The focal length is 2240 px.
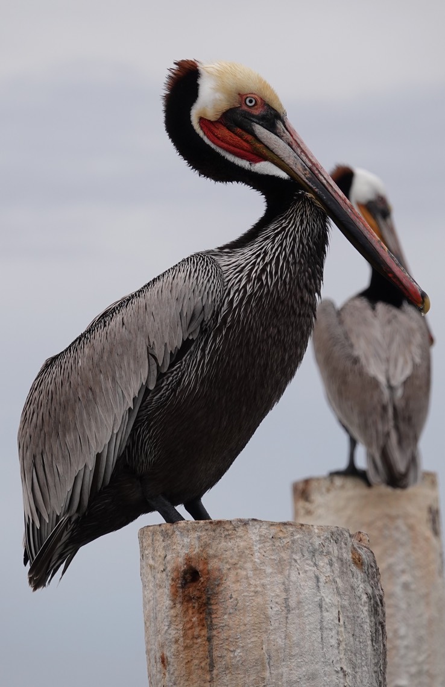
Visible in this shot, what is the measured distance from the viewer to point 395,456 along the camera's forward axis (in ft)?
60.6

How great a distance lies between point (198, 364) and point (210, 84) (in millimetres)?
1571

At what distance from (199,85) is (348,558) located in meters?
3.02

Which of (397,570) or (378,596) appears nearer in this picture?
(378,596)

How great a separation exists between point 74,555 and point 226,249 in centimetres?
151

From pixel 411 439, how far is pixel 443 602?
61.2 inches

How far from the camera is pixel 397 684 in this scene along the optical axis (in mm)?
17687

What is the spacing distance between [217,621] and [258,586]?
6.8 inches

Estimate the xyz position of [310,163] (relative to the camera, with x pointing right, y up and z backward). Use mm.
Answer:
(374, 764, -9477)

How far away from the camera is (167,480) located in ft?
29.0

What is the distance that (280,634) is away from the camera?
7016 mm

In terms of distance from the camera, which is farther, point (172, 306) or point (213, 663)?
point (172, 306)

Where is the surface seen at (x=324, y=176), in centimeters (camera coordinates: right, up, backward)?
(43, 70, -936)

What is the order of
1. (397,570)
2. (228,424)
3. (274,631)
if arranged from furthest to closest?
(397,570)
(228,424)
(274,631)

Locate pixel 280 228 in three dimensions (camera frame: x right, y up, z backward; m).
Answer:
(0.24, 0.48, -9.34)

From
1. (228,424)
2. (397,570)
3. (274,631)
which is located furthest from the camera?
(397,570)

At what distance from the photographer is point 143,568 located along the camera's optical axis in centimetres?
762

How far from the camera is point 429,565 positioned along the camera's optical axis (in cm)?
1811

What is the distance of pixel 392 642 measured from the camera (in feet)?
58.2

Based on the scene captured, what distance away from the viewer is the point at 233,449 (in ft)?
29.3

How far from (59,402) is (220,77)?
5.13ft

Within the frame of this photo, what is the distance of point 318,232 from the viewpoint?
9.35 m

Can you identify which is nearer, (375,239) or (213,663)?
(213,663)
